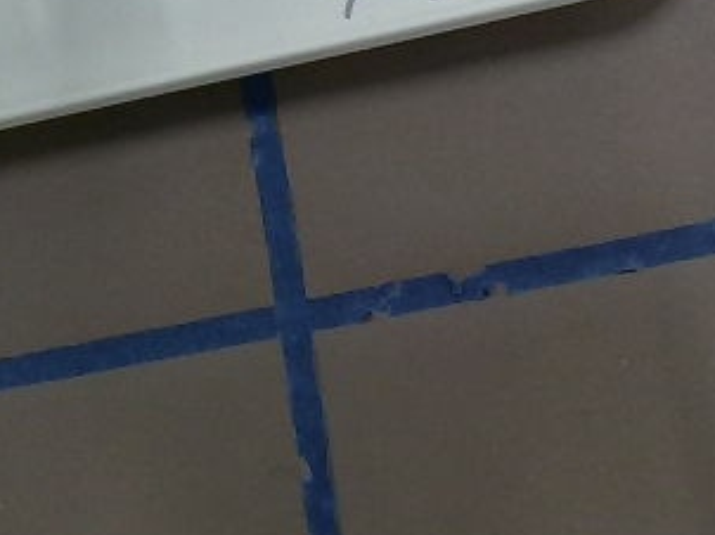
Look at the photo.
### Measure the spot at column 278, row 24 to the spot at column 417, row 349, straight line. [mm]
110 mm

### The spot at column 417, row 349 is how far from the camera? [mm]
320 mm

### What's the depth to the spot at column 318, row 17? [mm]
341 mm

